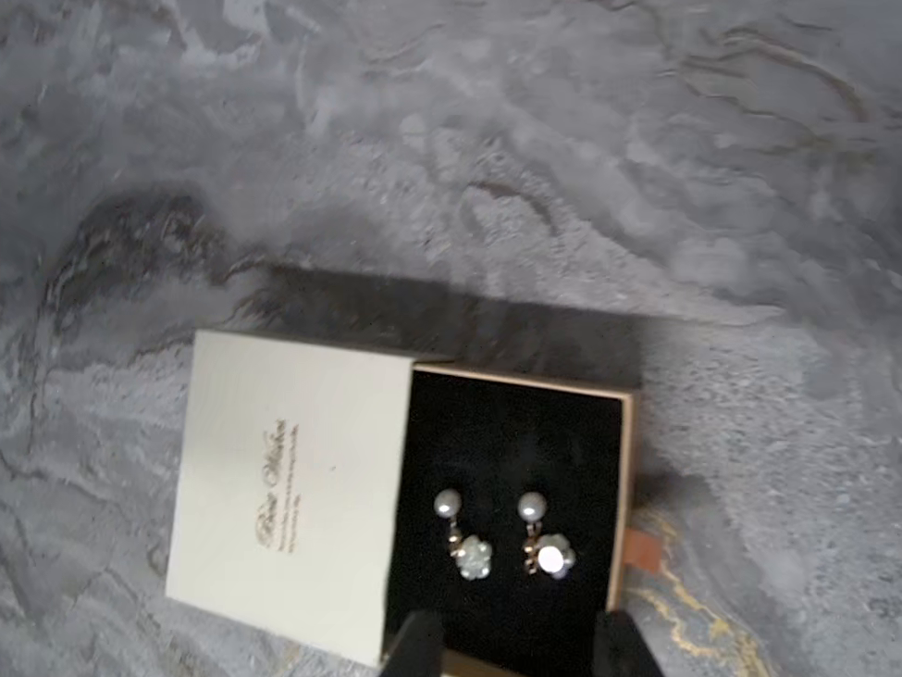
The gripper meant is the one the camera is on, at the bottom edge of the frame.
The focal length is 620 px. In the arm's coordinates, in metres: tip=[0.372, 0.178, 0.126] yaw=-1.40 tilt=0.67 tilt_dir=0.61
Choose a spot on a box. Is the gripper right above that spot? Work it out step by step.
Box: pixel (331, 436)
Where the gripper would land: (635, 517)
Error right in the image ~ -0.097 m
Error up in the image ~ 0.022 m
Image right, in the arm's axes = (cos(yaw), sin(yaw)) = (cos(-1.40), sin(-1.40)) = (0.170, -0.985)
Image up, in the arm's axes = (-sin(yaw), cos(yaw)) = (0.985, 0.170)
Move = error right * image right + error up * image up = -0.097 * (0.170, -0.985) + 0.022 * (0.985, 0.170) = (0.005, 0.099) m
Target = tip + move = (0.372, 0.178) + (0.005, 0.099) = (0.377, 0.277) m
Distance to move = sqrt(0.005**2 + 0.099**2) = 0.099 m
Lined up (within 0.02 m)? 0.099 >= 0.02, so no
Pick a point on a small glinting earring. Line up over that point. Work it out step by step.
Small glinting earring: pixel (473, 552)
Where the gripper would land: (635, 517)
Error right in the image ~ -0.051 m
Error up in the image ~ -0.012 m
Image right, in the arm's axes = (cos(yaw), sin(yaw)) = (cos(-1.40), sin(-1.40)) = (0.170, -0.985)
Image up, in the arm's axes = (-sin(yaw), cos(yaw)) = (0.985, 0.170)
Move = error right * image right + error up * image up = -0.051 * (0.170, -0.985) + (-0.012) * (0.985, 0.170) = (-0.020, 0.048) m
Target = tip + move = (0.372, 0.178) + (-0.020, 0.048) = (0.352, 0.226) m
Distance to move = sqrt((-0.020)**2 + 0.048**2) = 0.052 m
Lined up to begin with (within 0.02 m)? 0.052 >= 0.02, so no
